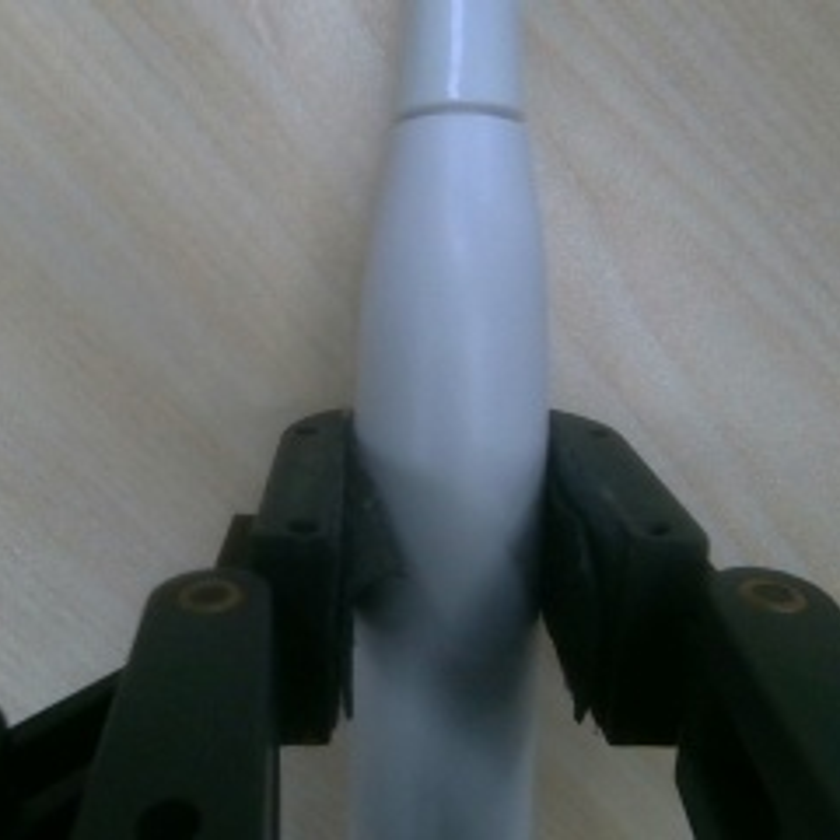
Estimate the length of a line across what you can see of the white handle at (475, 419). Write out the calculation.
Actual span ~ 2.2 cm
Endpoints: (355, 419), (547, 420)
Span in the image = sqrt((547 - 355)**2 + (420 - 419)**2) = 192 px
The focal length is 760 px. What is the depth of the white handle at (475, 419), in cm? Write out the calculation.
Distance from the camera = focal length * actual span / span in the image = 760 * 2.2 / 192 = 8.7 cm
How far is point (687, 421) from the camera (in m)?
0.114
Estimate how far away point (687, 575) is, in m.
0.071
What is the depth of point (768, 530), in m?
0.117
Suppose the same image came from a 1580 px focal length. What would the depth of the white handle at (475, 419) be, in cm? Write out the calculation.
Distance from the camera = focal length * actual span / span in the image = 1580 * 2.2 / 192 = 18.1 cm
